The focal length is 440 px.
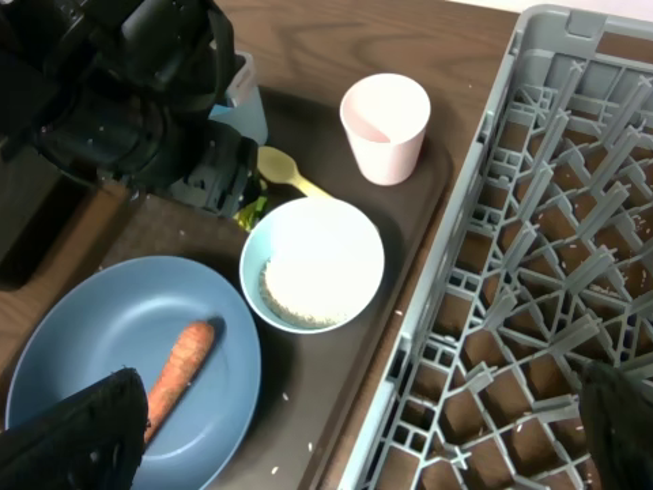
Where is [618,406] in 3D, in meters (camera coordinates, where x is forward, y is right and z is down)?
(0.079, 0.055, 0.030)

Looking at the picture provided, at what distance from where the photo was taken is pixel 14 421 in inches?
13.89

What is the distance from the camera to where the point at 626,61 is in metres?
0.380

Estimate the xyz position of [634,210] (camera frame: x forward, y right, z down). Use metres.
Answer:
(0.369, 0.271, -0.030)

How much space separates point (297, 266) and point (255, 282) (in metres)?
0.042

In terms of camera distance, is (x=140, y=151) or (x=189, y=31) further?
(x=140, y=151)

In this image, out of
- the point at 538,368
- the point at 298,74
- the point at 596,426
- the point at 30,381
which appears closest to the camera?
the point at 596,426

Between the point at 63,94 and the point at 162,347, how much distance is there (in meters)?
0.238

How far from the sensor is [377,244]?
365 mm

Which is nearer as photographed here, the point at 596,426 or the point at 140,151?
the point at 596,426

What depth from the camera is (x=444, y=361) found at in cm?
35.6

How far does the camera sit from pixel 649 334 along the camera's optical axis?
0.330 meters

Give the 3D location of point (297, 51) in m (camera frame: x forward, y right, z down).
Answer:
(0.535, -0.034, -0.235)

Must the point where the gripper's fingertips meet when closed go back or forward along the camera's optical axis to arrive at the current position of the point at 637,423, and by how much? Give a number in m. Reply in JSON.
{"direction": "back", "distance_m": 0.021}

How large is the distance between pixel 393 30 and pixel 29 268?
476 millimetres

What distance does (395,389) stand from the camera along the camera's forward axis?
0.923ft

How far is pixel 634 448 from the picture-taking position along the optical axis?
7.6 centimetres

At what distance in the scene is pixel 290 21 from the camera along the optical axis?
0.559m

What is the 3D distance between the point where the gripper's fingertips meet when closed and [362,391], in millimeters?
283

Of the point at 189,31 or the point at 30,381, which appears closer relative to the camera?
the point at 189,31

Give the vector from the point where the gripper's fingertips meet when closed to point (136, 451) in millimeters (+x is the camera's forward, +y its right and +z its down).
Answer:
(0, -46, 9)

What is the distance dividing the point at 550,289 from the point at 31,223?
1.593 feet

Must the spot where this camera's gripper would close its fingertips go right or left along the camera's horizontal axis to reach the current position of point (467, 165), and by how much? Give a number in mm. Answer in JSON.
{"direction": "right", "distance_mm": 99}

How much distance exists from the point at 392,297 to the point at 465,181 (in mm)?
124

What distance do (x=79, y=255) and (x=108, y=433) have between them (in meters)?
0.433

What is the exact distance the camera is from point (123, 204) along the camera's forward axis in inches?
18.83

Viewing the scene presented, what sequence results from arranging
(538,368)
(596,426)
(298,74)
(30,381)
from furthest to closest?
(298,74), (30,381), (538,368), (596,426)
